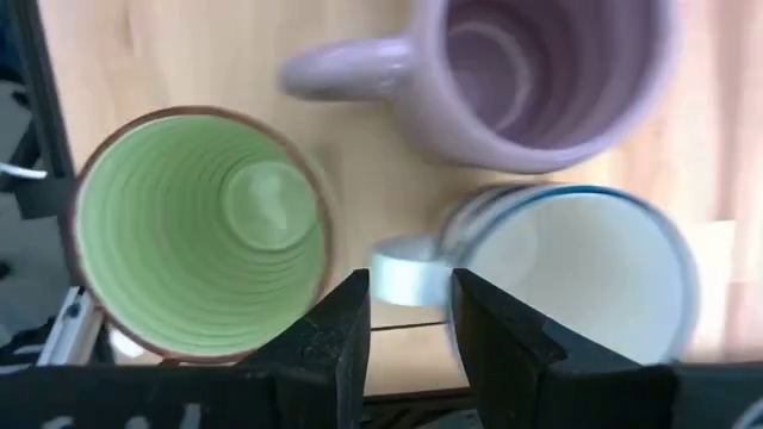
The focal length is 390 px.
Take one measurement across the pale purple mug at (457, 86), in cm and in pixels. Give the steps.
Actual size ≈ 12.8 cm
Edge pixels: (281, 86), (663, 86)
Apparent size = 663 - 281 = 382 px
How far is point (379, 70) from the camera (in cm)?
11.9
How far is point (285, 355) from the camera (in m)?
0.06
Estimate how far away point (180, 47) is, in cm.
21.2
